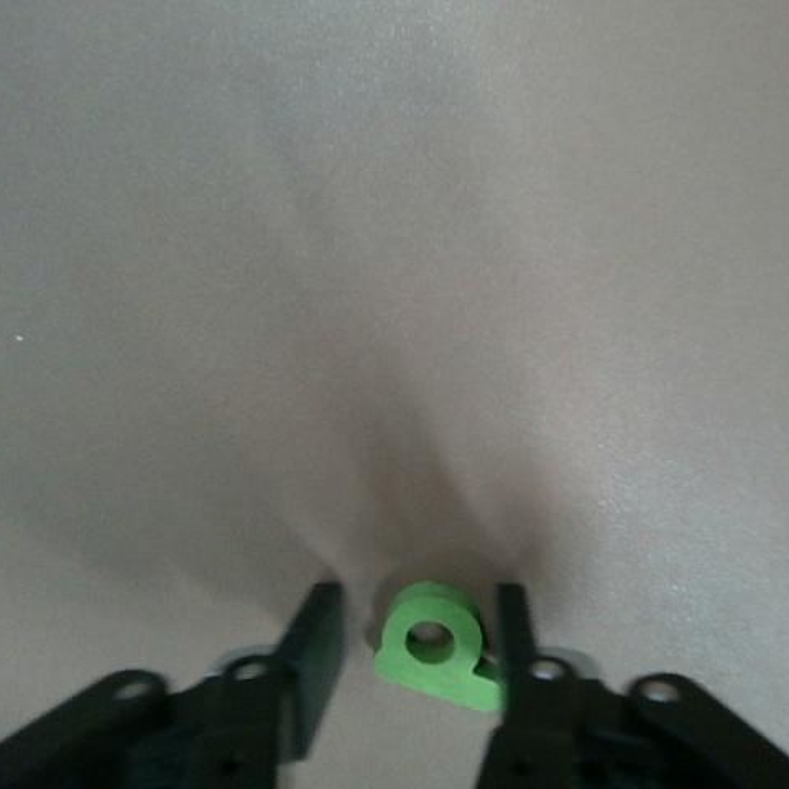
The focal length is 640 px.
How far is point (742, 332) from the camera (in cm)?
14.8
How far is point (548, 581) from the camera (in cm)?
15.5
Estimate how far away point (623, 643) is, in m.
0.157
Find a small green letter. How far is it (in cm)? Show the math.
Pixel: (431, 669)
Edge pixels: (432, 696), (466, 595)
Apparent span = sqrt((466 - 432)^2 + (696 - 595)^2) = 107 px
Physical span: about 2.5 cm
Distance from the camera = focal length * physical span / apparent span = 640 * 2.5 / 107 = 15.0 cm
